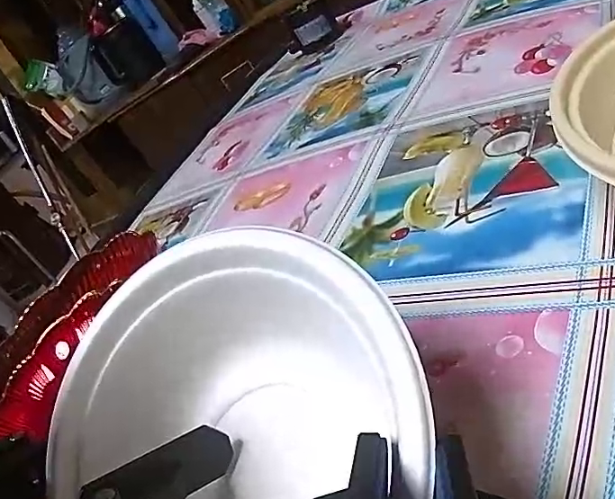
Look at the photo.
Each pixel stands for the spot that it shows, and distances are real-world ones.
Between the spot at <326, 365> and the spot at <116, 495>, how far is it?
7.4 cm

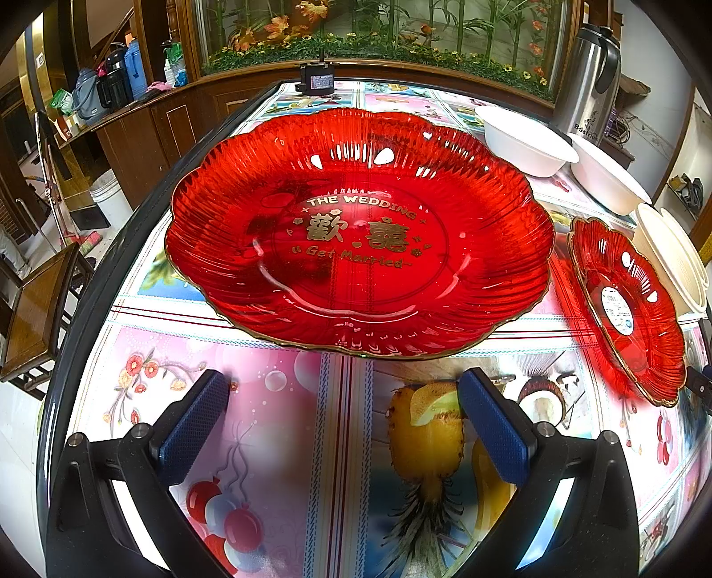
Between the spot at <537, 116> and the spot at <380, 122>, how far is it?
60.1 cm

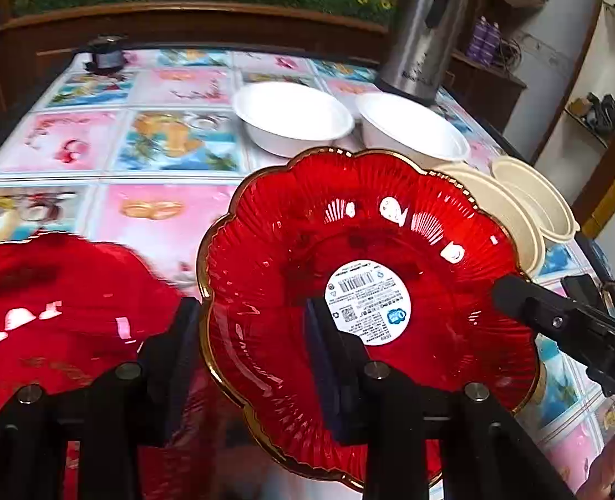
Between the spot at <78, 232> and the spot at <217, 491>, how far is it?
21.8 cm

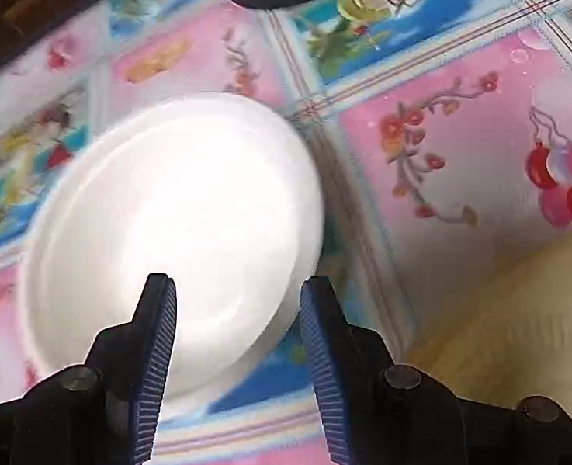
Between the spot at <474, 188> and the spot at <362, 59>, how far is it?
10.3 cm

